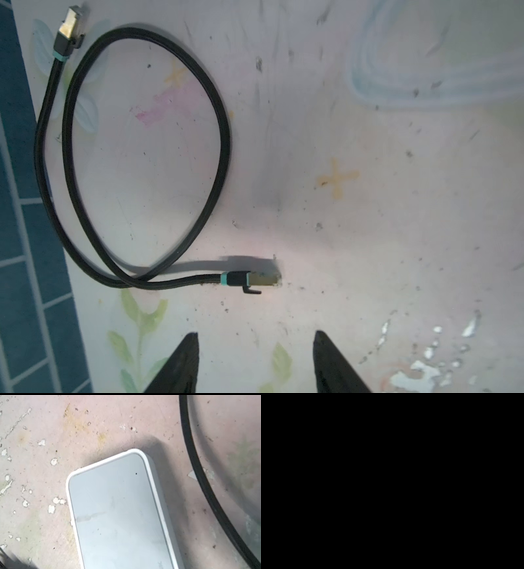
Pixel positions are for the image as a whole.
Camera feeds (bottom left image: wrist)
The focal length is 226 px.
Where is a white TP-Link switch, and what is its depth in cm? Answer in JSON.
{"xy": [120, 530], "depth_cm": 16.0}
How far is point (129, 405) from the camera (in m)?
0.194
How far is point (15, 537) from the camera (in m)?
0.218
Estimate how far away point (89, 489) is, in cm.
17.2
